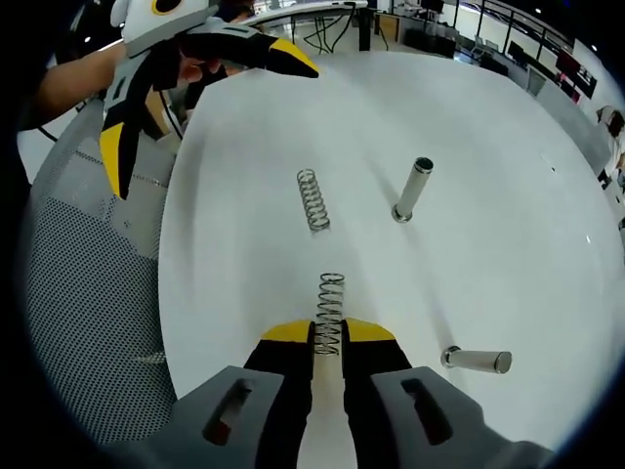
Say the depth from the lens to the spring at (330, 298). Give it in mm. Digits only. 128
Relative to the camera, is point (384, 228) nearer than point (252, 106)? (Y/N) Y
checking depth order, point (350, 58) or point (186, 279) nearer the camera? point (186, 279)
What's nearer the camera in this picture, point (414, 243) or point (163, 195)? point (414, 243)
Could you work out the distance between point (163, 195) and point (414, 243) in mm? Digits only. 280
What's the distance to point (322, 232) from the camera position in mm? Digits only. 151
